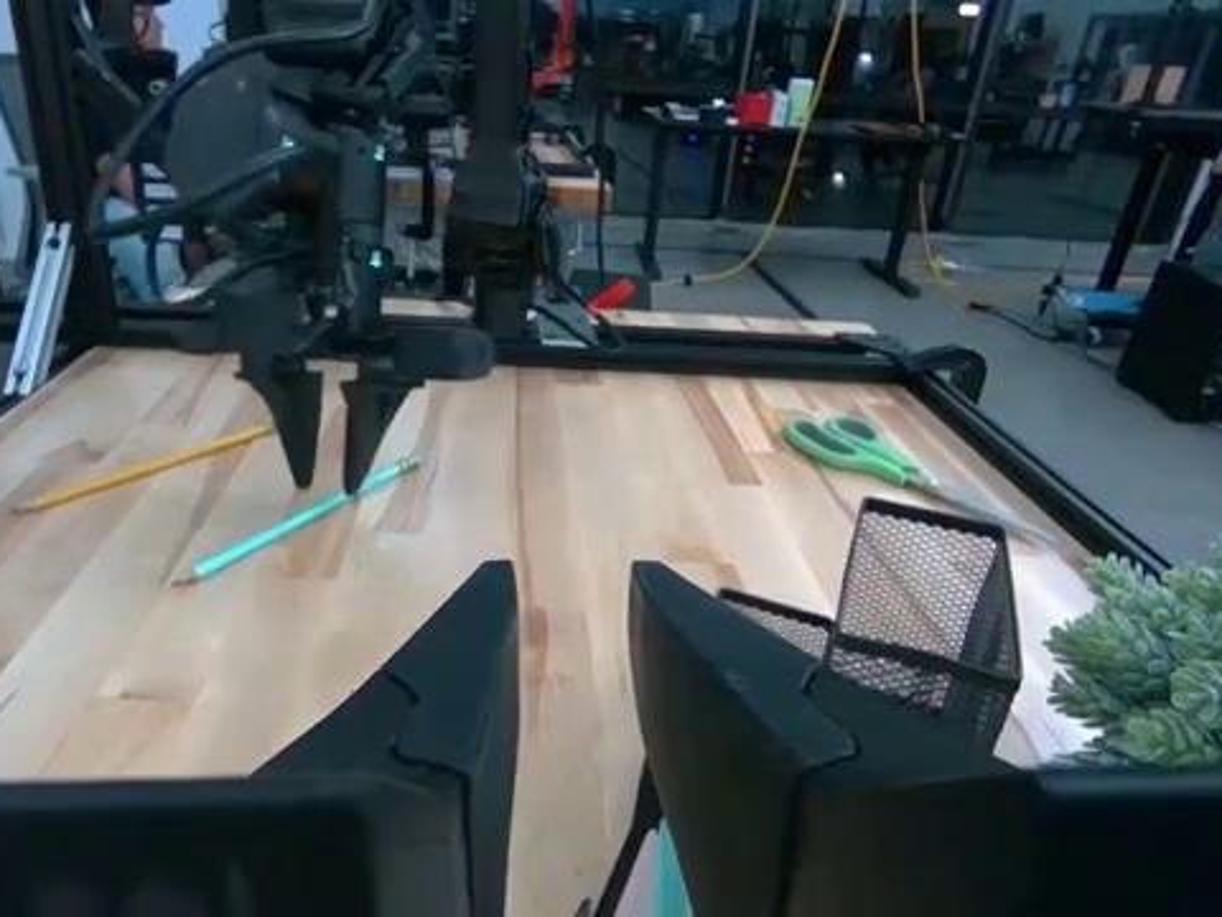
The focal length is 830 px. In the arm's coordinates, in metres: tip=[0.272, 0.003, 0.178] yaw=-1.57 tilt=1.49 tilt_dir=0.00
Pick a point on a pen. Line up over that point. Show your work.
Pen: pixel (294, 520)
Spot straight below the gripper: below the image
Error right in the image ≈ -0.130 m
Error up in the image ≈ 0.330 m
Image right, in the arm's axes = (cos(yaw), sin(yaw)) = (cos(-1.57), sin(-1.57)) = (0.001, -1.000)
Image up, in the arm's axes = (-sin(yaw), cos(yaw)) = (1.000, 0.001)
Move = error right × image right + error up × image up = -0.130 × (0.001, -1.000) + 0.330 × (1.000, 0.001) = (0.330, 0.130) m
Target = tip + move = (0.272, 0.003) + (0.330, 0.130) = (0.602, 0.133) m
Length of the move = √(0.330² + 0.130²) = 0.355 m
Lined up before the move (within 0.02 m)? 0.355 ≥ 0.02, so no
